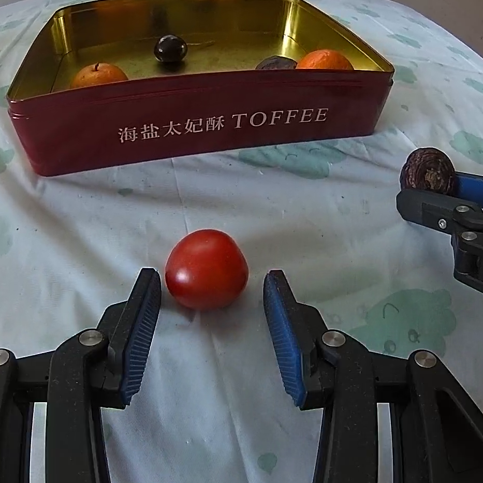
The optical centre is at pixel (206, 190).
Query: Can you work out the 3D position of the dark plum relative to the camera? Please use x right, y down, z forward and give the numbers in centimeters.
Result: (-3.3, -11.9, 24.1)
